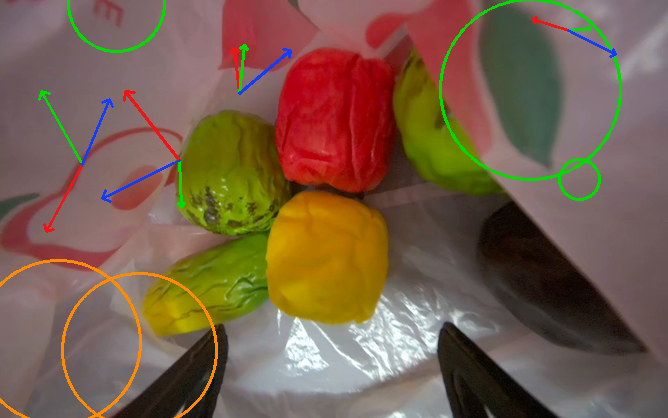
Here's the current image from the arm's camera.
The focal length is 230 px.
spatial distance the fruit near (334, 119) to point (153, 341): 267 mm.
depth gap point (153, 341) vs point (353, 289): 119 mm.
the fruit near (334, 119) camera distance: 104 mm.
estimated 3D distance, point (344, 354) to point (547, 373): 108 mm.
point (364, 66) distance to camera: 105 mm.
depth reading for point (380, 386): 147 mm.
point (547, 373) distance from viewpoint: 119 mm.
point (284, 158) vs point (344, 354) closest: Point (284, 158).
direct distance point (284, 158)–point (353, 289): 68 mm.
